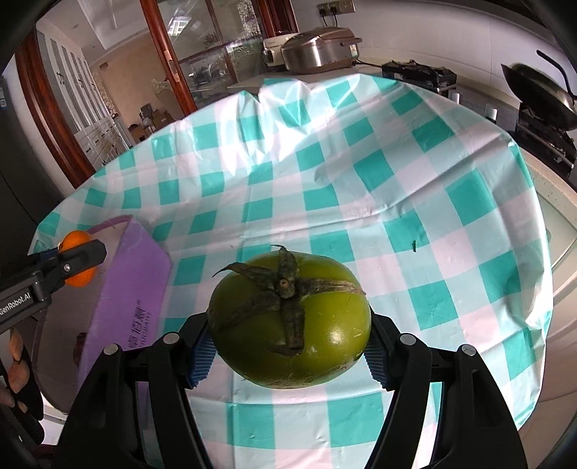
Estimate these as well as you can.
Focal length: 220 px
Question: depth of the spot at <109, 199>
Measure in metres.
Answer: Seen from the camera, the spot at <109, 199> lies at a depth of 0.43 m.

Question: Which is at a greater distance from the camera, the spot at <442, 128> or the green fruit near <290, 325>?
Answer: Comparing how far the spot at <442, 128> and the green fruit near <290, 325> are from the camera, the farther is the spot at <442, 128>.

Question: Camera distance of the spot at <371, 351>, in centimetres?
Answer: In camera coordinates, the spot at <371, 351> has a depth of 8 cm.

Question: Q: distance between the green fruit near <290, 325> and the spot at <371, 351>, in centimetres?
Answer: Straight-line distance, the green fruit near <290, 325> to the spot at <371, 351>: 4 cm.

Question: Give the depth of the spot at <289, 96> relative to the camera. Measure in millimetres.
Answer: The z-distance from the camera to the spot at <289, 96> is 383 mm.

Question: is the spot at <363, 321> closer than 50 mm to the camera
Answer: no

